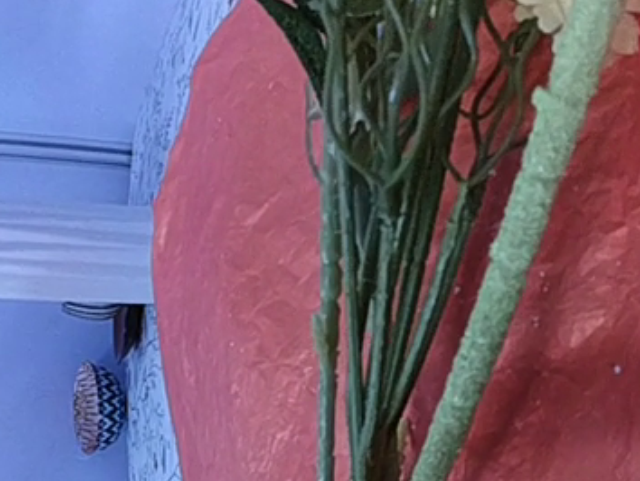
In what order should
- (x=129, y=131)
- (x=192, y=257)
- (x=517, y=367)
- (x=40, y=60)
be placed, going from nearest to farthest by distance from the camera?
1. (x=517, y=367)
2. (x=192, y=257)
3. (x=40, y=60)
4. (x=129, y=131)

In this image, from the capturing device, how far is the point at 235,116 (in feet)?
0.80

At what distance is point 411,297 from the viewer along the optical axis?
11.1cm

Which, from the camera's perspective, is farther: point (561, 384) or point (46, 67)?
point (46, 67)

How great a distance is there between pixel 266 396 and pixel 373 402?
3.76 inches

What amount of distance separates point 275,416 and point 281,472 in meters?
0.02

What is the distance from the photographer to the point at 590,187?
0.10 m

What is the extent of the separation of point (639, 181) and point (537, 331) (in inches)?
1.30

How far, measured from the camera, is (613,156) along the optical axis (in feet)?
0.30

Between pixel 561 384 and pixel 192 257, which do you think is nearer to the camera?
pixel 561 384

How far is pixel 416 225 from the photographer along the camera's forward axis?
0.342 ft

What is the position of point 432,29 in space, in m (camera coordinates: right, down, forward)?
(0.016, -0.032, 0.089)

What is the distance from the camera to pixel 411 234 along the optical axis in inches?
4.12

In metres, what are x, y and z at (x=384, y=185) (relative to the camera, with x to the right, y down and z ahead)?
(0.010, -0.009, 0.098)

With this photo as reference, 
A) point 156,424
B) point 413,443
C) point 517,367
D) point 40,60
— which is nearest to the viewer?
point 517,367

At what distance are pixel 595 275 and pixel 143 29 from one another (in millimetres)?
658

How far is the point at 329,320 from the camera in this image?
14.6 cm

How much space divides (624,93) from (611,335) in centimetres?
4.0

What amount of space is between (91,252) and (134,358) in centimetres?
24.4

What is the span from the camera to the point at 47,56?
670 mm

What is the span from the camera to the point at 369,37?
0.09 metres

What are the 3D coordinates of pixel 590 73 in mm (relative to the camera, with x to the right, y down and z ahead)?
(37, -24, 78)

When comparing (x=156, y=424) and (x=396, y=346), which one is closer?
(x=396, y=346)
